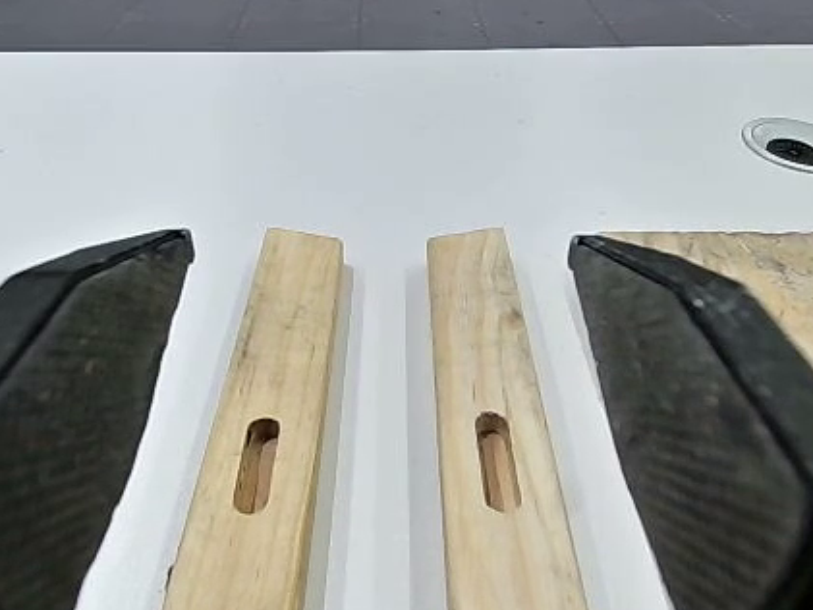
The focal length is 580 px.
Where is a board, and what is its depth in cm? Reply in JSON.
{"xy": [242, 566], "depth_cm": 15.7}
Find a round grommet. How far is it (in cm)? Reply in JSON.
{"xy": [794, 143], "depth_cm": 35.2}
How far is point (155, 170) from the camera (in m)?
0.334
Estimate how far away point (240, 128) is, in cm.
36.6
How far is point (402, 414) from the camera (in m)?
0.217
